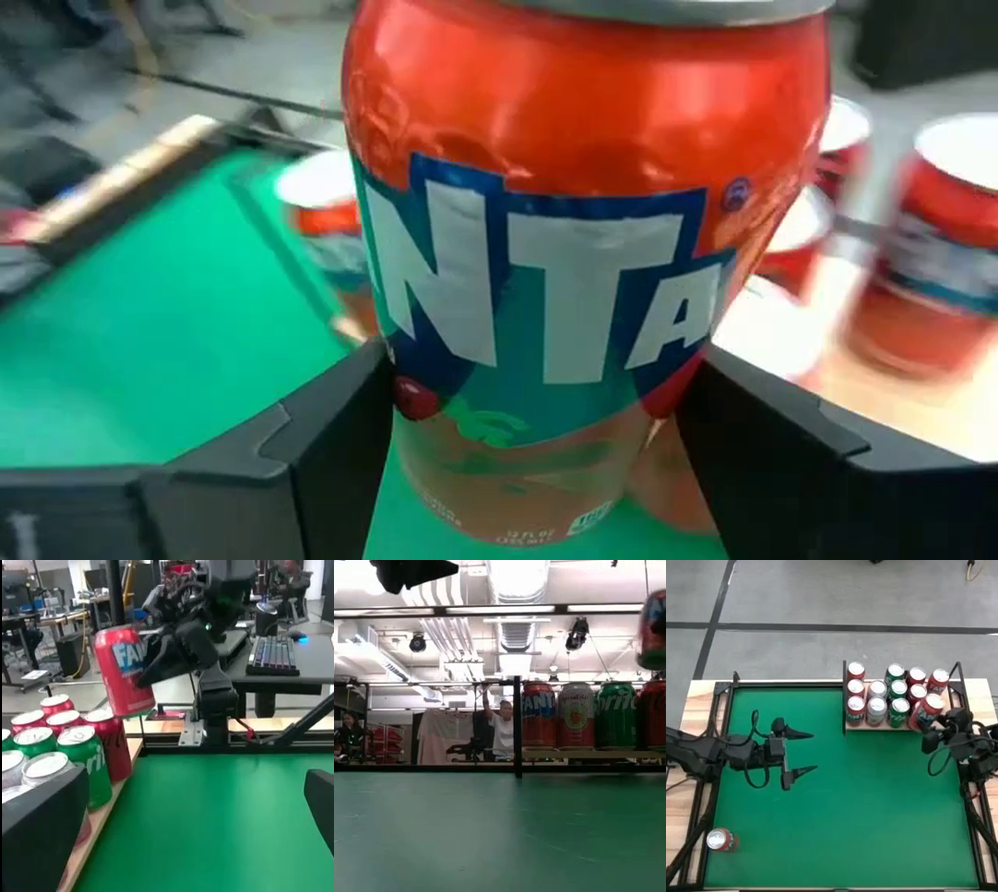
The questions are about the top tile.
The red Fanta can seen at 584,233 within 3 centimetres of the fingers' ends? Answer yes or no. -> no
